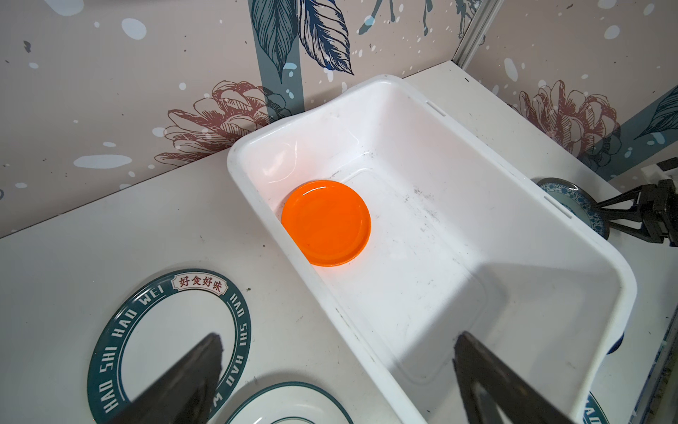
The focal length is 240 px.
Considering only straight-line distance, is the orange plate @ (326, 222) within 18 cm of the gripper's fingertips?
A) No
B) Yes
A)
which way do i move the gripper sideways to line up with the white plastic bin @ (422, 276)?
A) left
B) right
B)
